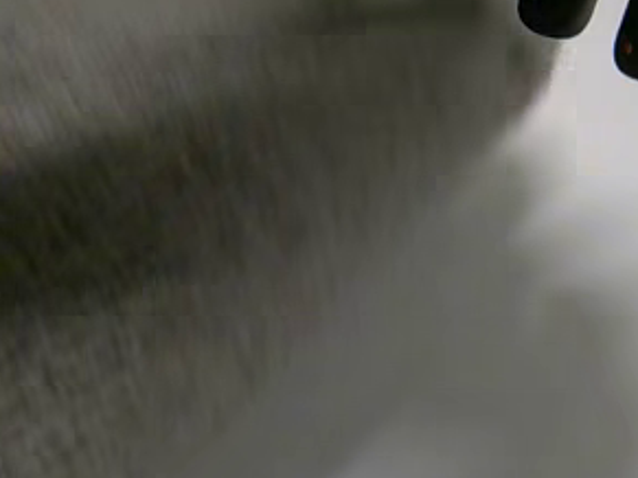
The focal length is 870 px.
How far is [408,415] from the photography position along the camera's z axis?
0.166 meters

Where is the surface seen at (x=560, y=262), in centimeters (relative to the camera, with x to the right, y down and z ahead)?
(6.0, 0.6, 21.7)

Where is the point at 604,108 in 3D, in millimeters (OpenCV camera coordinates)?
(97, -44, 300)

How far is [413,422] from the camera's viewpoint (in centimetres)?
16.5

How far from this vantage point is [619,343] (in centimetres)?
19.3

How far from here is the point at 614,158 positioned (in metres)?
0.269

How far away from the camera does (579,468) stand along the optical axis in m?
0.160

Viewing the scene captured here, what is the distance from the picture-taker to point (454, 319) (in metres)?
0.192

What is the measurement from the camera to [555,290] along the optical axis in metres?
0.207

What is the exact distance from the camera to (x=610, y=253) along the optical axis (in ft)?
0.732

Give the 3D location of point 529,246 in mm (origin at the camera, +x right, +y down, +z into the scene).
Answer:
(53, 2, 220)

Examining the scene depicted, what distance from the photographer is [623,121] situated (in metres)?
0.294
